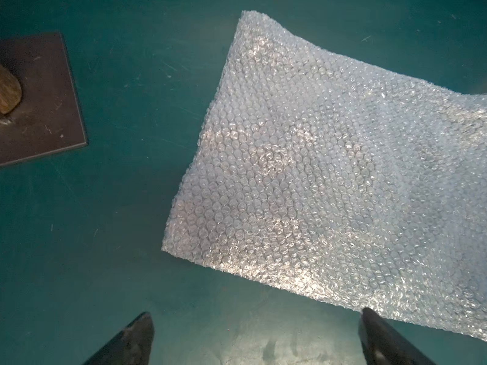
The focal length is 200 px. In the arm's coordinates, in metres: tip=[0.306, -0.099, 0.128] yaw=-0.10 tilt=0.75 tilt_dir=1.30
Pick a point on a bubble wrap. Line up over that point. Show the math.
Bubble wrap: pixel (342, 195)
Where the gripper would land: (238, 273)
Offset right in the image: about 0.116 m
Offset up in the image: about 0.076 m
Image right, in the arm's axes = (cos(yaw), sin(yaw)) = (cos(-0.10), sin(-0.10)) = (0.995, -0.100)
Image up, in the arm's axes = (-sin(yaw), cos(yaw)) = (0.100, 0.995)
Move = offset right * image right + offset up * image up = 0.116 * (0.995, -0.100) + 0.076 * (0.100, 0.995) = (0.123, 0.064) m
Goal = tip + move = (0.306, -0.099) + (0.123, 0.064) = (0.429, -0.035) m
Length of the move = sqrt(0.123^2 + 0.064^2) = 0.139 m
Lined up already (within 0.02 m)? 0.139 >= 0.02, so no
